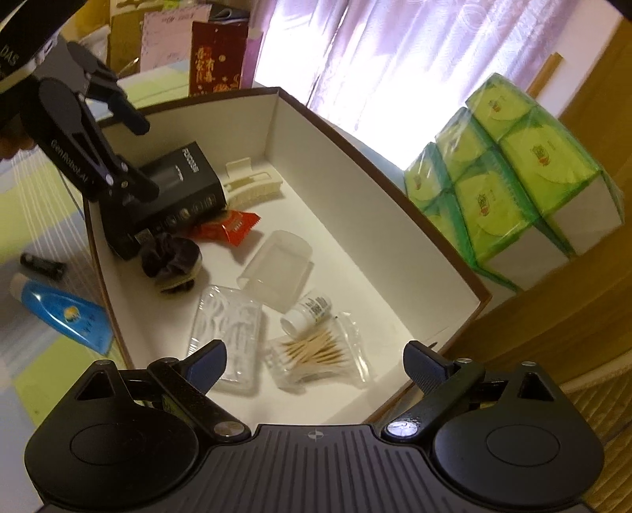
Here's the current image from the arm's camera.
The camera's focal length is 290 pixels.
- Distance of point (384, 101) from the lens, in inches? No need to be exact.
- Close to 41 in.
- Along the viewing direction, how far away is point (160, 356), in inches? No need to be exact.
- 9 in from the camera.
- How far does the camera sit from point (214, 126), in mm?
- Looks like 295 mm.
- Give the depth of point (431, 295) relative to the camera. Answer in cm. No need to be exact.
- It's roughly 25 cm from the lens.
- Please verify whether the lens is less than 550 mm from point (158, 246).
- yes
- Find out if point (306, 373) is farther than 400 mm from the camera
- no
